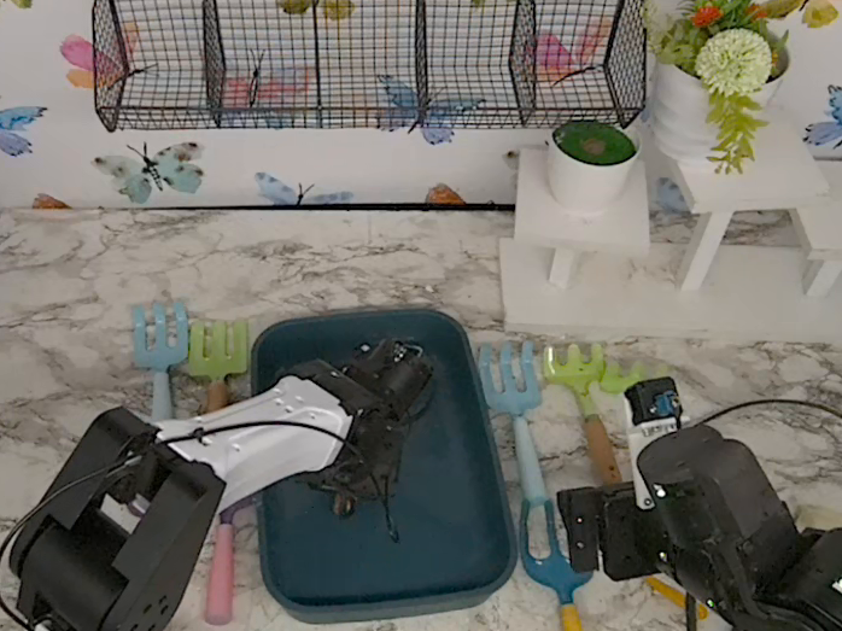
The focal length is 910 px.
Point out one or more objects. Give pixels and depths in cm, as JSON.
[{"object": "purple fork pink handle", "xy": [218, 572], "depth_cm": 91.2}, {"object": "white tiered plant stand", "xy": [766, 246], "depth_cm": 122.1}, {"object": "white pot with flowers", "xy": [720, 46], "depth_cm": 83.6}, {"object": "small white pot", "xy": [589, 165], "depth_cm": 96.3}]
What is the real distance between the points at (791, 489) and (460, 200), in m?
0.566
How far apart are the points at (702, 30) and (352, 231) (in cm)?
51.9
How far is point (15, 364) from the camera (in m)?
1.096
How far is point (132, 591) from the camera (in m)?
0.519
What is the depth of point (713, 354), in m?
1.101
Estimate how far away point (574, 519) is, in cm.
69.1
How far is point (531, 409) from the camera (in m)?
1.049
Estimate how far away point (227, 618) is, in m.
0.893
